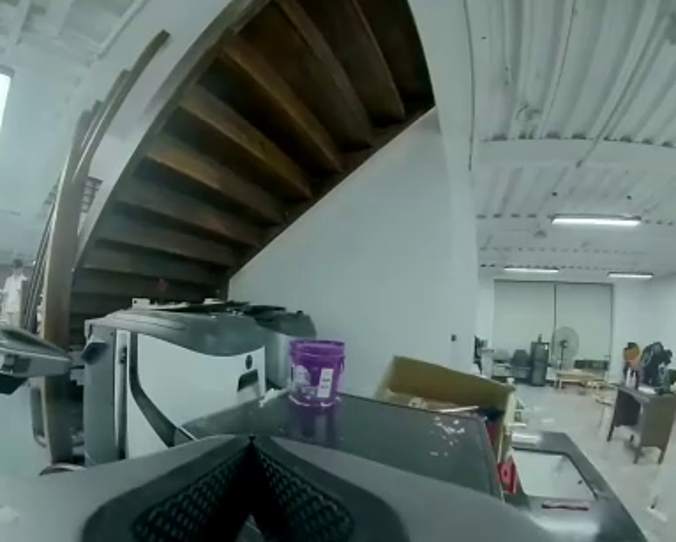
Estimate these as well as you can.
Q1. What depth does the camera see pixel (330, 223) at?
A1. The depth is 1.88 meters.

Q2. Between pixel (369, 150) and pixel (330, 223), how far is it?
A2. The distance is about 0.55 meters.

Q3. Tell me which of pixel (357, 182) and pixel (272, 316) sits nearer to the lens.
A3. Should be pixel (272, 316).

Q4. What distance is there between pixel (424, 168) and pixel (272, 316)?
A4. Somewhere around 1.33 meters.

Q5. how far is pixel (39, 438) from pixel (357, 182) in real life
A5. Approximately 2.90 meters.

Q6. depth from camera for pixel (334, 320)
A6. It's about 1.79 meters away.

